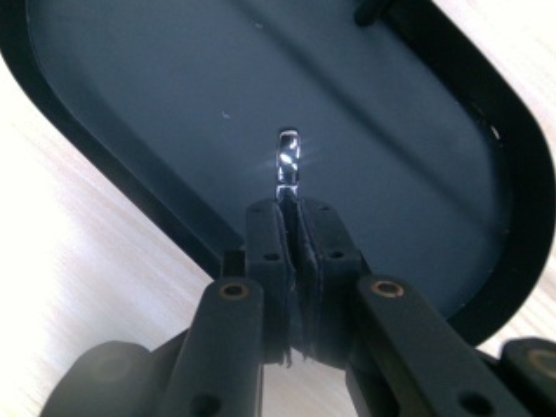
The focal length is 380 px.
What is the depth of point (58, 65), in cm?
19.3
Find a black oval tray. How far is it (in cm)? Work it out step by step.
Pixel: (171, 82)
Endpoints: (4, 57), (554, 199)
Size in the image = sqrt((554 - 4)^2 + (199 - 57)^2) = 568 px
Physical size ≈ 26.3 cm
Depth = focal length * physical size / size in the image = 380 * 26.3 / 568 = 17.6 cm
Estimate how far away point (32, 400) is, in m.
0.212
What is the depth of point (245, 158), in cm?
19.7
